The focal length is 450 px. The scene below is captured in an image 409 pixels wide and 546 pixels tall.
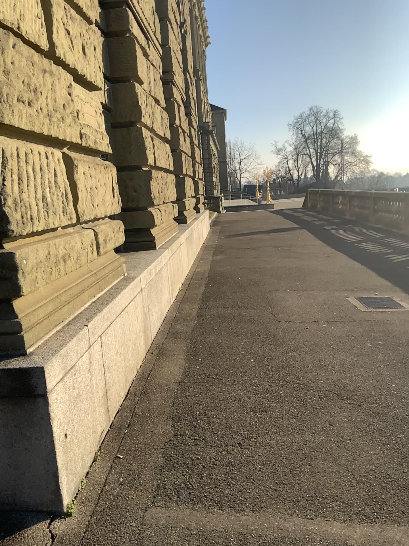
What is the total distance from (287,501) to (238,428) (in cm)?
68

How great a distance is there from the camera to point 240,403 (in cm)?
312

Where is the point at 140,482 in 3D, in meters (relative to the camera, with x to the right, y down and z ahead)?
(-0.32, 1.09, 2.31)

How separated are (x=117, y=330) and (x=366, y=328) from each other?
2640 millimetres

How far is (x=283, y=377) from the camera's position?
11.5 feet

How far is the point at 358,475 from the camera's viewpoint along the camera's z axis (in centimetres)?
231

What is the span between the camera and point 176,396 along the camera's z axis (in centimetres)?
326

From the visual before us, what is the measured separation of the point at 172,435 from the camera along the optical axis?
2.75 metres

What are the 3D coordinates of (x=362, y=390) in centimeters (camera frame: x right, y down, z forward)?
(112, 87, 321)

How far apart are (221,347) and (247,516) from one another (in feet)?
7.19

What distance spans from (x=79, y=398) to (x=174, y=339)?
2.23m

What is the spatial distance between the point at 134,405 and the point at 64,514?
108cm

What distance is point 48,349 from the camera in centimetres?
223

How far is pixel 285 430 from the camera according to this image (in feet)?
8.98

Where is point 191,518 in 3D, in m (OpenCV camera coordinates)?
(-0.05, 1.13, 2.04)

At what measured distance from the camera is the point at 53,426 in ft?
6.73

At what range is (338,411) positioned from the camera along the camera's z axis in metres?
2.93
